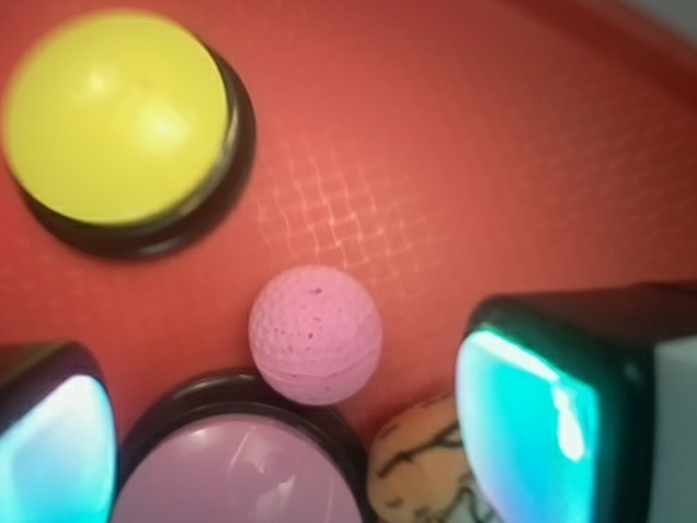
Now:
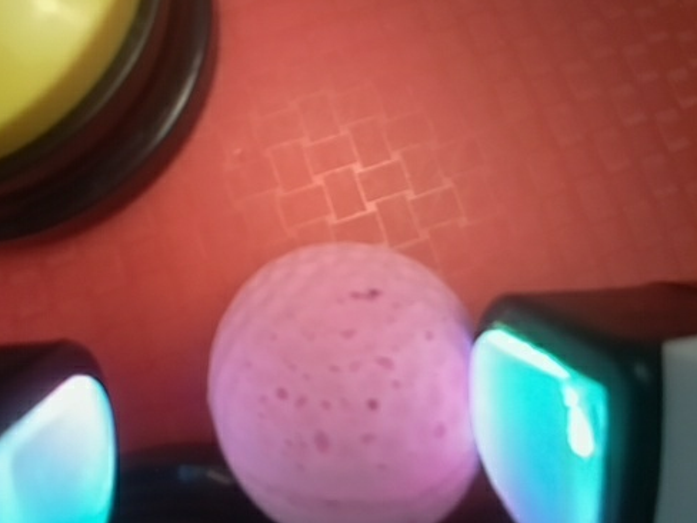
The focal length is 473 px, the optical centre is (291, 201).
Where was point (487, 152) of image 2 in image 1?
[403, 214]
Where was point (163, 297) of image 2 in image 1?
[225, 288]
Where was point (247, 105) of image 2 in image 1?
[272, 183]
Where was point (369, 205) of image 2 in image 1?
[337, 241]
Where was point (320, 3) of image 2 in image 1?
[314, 125]
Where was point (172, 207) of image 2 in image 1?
[230, 239]
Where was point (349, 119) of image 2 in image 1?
[327, 193]
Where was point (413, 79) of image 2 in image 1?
[364, 171]
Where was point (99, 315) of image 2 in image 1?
[190, 297]
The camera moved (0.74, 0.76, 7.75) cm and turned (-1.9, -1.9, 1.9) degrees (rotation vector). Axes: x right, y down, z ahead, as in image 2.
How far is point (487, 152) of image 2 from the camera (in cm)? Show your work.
Match in image 1: (403, 214)
Lens distortion: small
With the camera's turn undone = (403, 214) rotated by (1.9, 1.9, -1.9) degrees = (420, 194)
Shift in x = 420 - 487 = -67 px
Pixels from centre = 420 - 291 = 129 px
Depth = (focal length · move right - pixels from centre · move ahead) / shift = (473 · 0.74 - 129 · 7.75) / (-67) = (350.02 - 999.75) / (-67) = -649.73 / (-67) = 9.7 cm
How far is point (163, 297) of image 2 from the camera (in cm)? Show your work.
Match in image 1: (225, 288)
Lens distortion: small
With the camera's turn undone = (225, 288) rotated by (1.9, 1.9, -1.9) degrees = (244, 273)
Shift in x = 244 - 163 = 81 px
Pixels from centre = 244 - 291 = -47 px
Depth = (focal length · move right - pixels from centre · move ahead) / shift = (473 · 0.74 - (-47) · 7.75) / 81 = (350.02 - (-364.25)) / 81 = 714.27 / 81 = 8.8 cm
